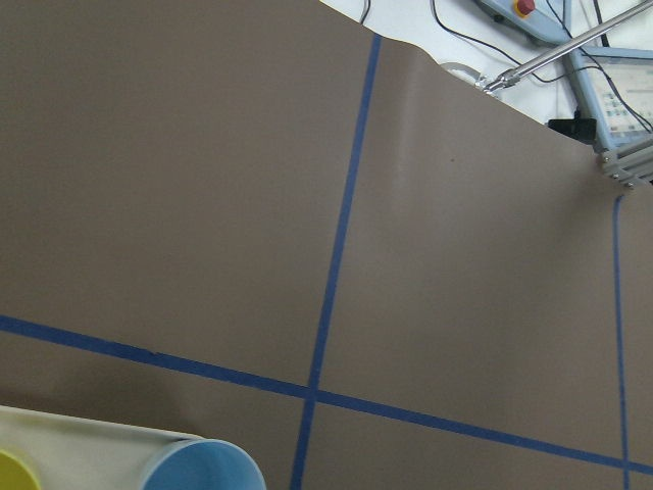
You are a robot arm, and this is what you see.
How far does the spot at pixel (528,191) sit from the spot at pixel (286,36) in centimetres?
I'd say 33.8 cm.
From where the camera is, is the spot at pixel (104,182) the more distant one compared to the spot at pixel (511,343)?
No.
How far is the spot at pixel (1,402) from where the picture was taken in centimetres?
30.9 cm, roughly.
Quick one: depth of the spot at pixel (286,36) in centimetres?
Around 48.1 cm.
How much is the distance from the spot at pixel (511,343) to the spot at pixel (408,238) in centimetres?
About 16.4 cm apart.
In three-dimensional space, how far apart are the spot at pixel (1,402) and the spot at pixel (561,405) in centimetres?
It's about 52.2 cm.
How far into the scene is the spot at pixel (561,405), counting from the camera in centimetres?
It's about 52.1 cm away.
